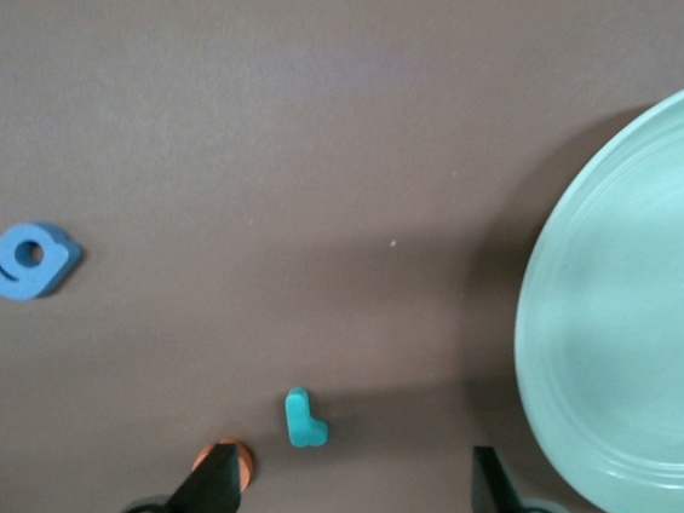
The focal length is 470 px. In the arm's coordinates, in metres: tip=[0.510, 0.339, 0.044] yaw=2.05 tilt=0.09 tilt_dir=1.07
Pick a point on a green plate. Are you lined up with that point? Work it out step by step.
Green plate: pixel (647, 309)
Spot straight below the gripper: (360, 403)
Error right in the picture ≈ 0.128 m
Error up in the picture ≈ 0.042 m
Picture right, in the arm's axes = (cos(yaw), sin(yaw)) = (cos(2.05), sin(2.05)) = (-0.461, 0.887)
Picture up, in the arm's axes = (-sin(yaw), cos(yaw)) = (-0.887, -0.461)
Move = error right × picture right + error up × picture up = 0.128 × (-0.461, 0.887) + 0.042 × (-0.887, -0.461) = (-0.096, 0.094) m
Target = tip + move = (0.510, 0.339) + (-0.096, 0.094) = (0.414, 0.433) m
Length of the move = √((-0.096)² + 0.094²) = 0.134 m
Lined up (within 0.02 m)? 0.134 ≥ 0.02, so no
